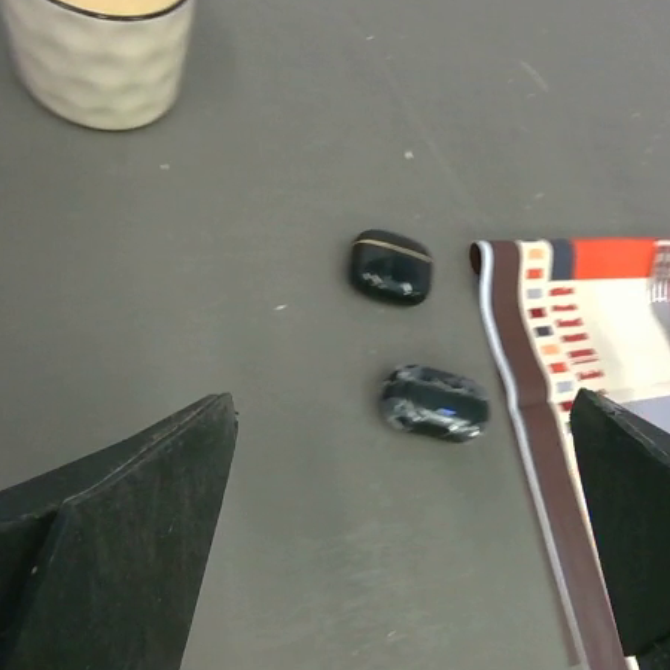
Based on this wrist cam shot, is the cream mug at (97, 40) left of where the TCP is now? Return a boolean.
True
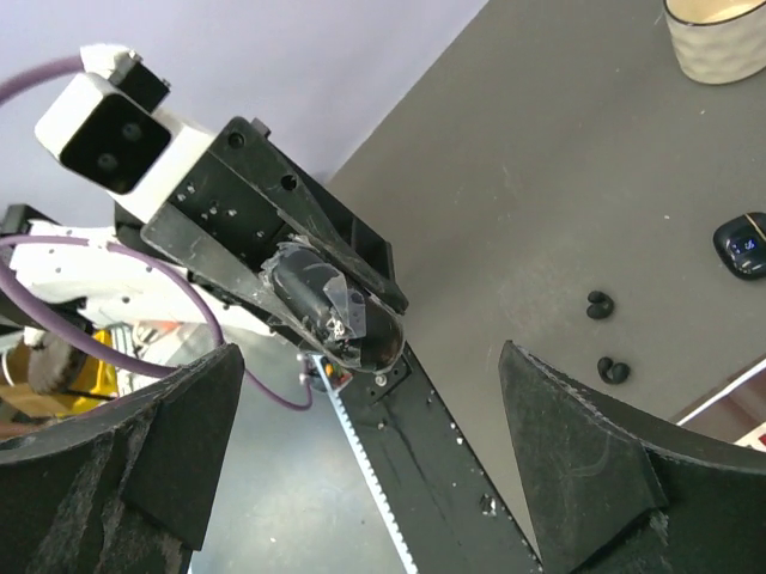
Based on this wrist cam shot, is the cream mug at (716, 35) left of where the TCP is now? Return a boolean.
False
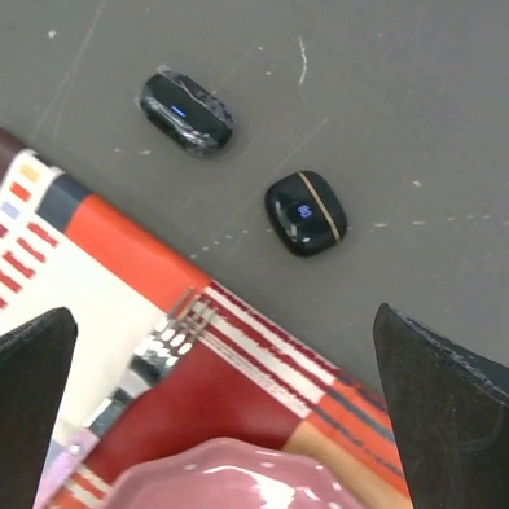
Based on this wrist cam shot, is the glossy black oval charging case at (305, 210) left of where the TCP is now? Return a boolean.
False
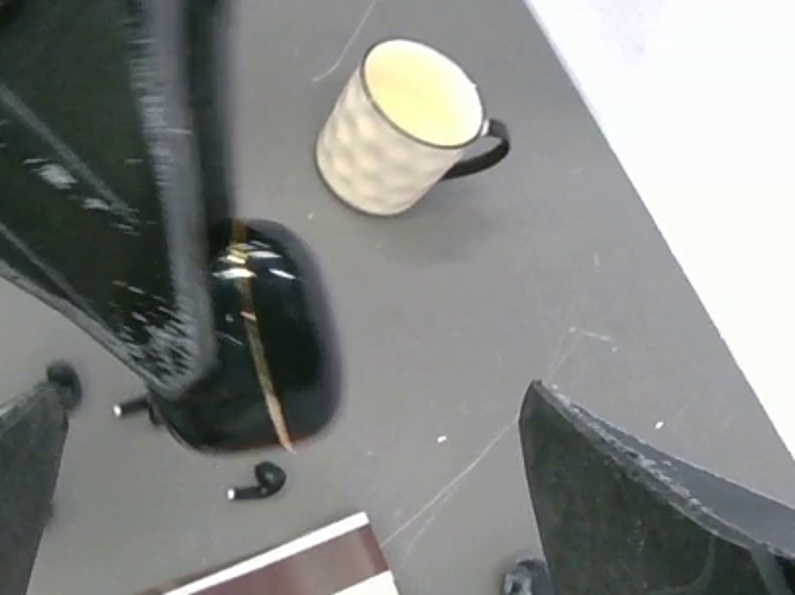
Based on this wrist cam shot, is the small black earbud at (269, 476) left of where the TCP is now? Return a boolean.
True
